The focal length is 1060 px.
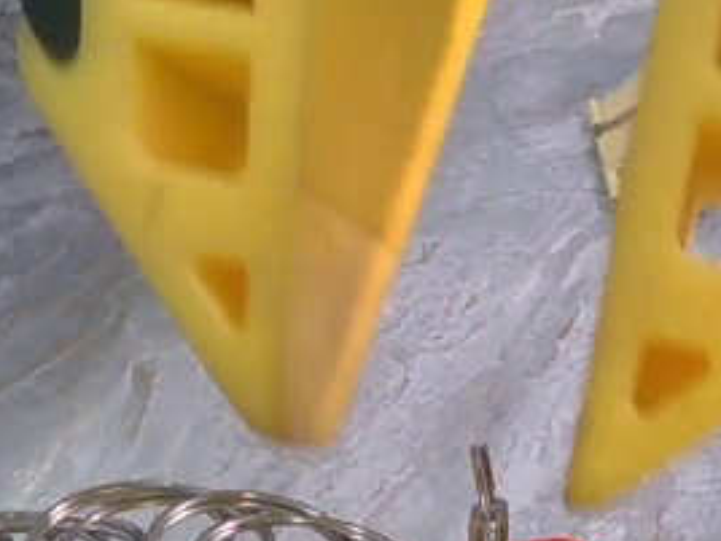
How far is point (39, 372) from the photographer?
0.904 ft

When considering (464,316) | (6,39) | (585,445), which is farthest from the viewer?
(6,39)

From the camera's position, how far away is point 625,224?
7.2cm

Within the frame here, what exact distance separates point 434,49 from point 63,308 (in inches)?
8.03

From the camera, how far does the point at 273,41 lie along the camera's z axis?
0.079 metres

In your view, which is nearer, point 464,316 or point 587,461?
point 587,461

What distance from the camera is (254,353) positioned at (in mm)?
85

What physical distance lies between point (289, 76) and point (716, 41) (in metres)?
0.031

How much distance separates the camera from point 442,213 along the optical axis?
1.044 ft

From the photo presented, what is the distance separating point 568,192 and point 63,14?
0.257m

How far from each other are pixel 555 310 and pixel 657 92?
228 mm

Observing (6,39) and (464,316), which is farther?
(6,39)

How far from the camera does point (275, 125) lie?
0.263 feet

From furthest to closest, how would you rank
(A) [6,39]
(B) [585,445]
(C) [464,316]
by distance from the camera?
(A) [6,39] → (C) [464,316] → (B) [585,445]

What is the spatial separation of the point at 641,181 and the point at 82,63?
0.045m

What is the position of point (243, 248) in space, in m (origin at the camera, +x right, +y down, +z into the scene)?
(-0.009, -0.002, 0.084)

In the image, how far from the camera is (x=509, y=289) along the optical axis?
297 mm

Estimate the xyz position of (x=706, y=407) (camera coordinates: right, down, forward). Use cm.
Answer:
(2.5, 1.0, 7.4)

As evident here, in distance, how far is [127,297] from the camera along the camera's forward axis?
29.4 cm

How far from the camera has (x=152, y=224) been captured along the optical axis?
0.086 metres

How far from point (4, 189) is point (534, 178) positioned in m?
0.160

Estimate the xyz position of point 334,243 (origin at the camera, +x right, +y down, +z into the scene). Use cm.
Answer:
(-0.2, -0.2, 9.0)
